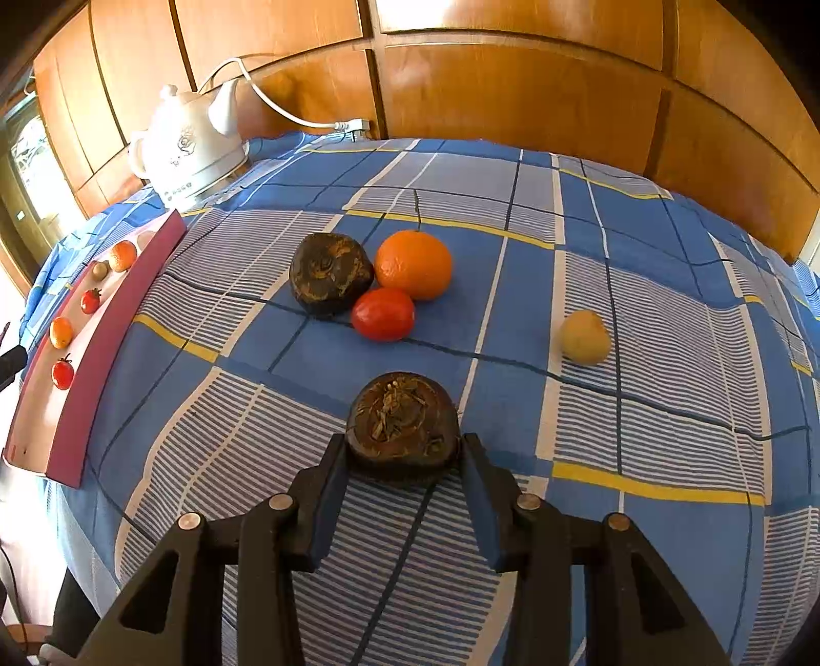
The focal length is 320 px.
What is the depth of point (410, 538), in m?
0.104
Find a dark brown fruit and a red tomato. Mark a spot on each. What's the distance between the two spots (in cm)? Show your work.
Dark brown fruit: at (331, 269), depth ≈ 16.2 cm
Red tomato: at (383, 315), depth ≈ 14.8 cm
Gap in the image plane ≈ 4.0 cm
Depth gap = 16.2 - 14.8 = 1.4 cm
Straight-line distance = √(gap in the image plane² + depth gap²) = √(4.0² + 1.4²) = 4.2 cm
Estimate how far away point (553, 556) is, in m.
0.055
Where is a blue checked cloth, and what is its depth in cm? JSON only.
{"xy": [209, 424], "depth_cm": 13.5}
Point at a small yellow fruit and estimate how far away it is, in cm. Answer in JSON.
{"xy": [585, 336], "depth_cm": 13.0}
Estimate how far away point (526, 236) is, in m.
0.203
